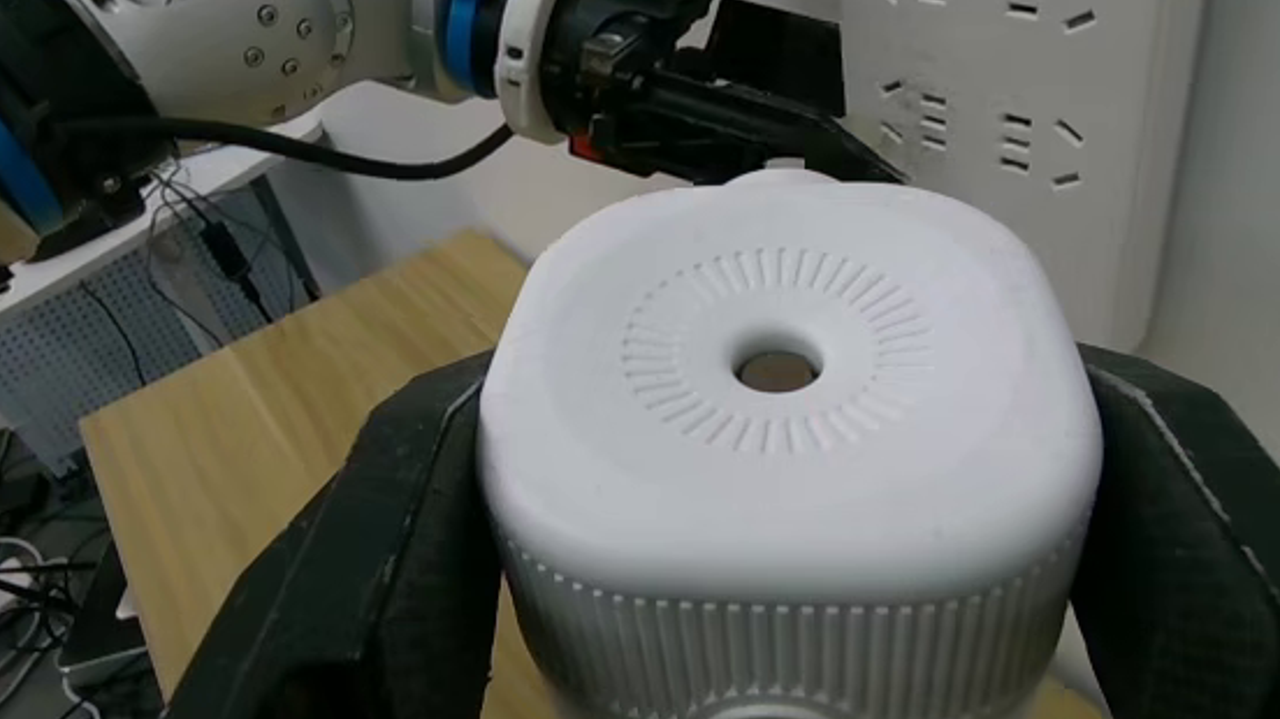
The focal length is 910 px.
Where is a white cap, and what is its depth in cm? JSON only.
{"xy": [789, 599], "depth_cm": 6.6}
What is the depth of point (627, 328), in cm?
8.8
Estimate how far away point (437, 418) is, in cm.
7.9
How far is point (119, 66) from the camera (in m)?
0.233
